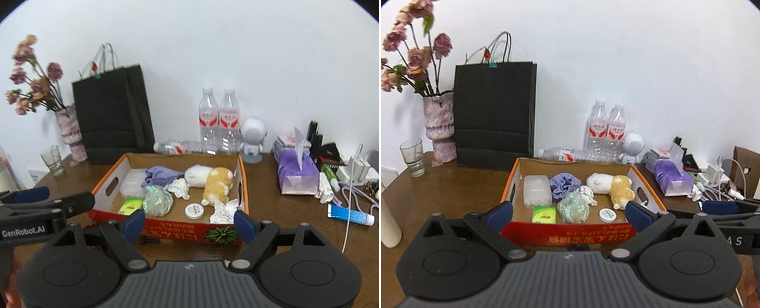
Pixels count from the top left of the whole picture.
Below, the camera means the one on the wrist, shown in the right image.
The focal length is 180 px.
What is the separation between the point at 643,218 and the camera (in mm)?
107

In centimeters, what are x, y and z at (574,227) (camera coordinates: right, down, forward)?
(0.8, 11.1, 27.5)

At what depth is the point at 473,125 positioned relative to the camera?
46.0cm

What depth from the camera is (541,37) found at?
0.458m

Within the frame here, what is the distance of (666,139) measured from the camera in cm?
64.4

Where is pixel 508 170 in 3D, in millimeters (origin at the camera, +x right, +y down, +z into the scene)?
(-186, 35, 521)

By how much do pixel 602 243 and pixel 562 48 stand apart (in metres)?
0.548

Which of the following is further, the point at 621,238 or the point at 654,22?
the point at 654,22

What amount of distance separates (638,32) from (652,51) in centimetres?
8.3

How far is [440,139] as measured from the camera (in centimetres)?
47.4

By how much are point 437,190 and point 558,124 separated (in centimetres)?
44.0

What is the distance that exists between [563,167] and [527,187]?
0.121 meters

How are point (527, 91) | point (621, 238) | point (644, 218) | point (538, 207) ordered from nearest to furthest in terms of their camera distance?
point (644, 218), point (621, 238), point (538, 207), point (527, 91)

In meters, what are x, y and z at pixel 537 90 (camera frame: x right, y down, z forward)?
(-0.106, -0.223, 0.538)

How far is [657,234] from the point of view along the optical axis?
0.232 ft

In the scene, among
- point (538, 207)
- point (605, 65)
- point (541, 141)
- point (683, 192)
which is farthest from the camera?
point (541, 141)

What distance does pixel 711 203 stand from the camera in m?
0.423

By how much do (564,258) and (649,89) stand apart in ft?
2.088

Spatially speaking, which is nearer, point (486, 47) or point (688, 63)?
point (486, 47)

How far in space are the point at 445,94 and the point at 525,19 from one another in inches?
13.64

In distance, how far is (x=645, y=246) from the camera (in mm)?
63

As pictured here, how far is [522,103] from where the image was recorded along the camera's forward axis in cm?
44.1

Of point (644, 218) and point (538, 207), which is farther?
point (538, 207)
